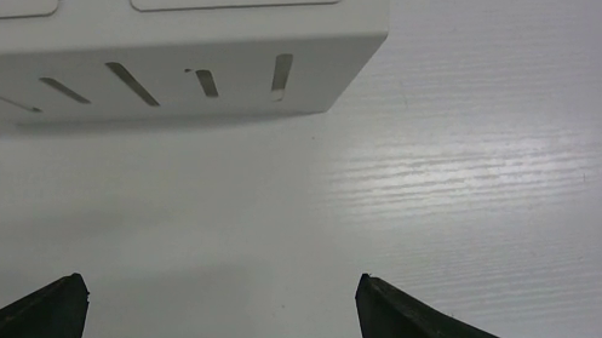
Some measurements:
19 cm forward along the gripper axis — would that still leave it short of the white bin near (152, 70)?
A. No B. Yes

A.

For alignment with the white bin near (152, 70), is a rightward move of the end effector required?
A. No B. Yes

A.

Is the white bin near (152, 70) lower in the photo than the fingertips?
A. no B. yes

A.

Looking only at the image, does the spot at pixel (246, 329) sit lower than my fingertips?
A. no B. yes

B.

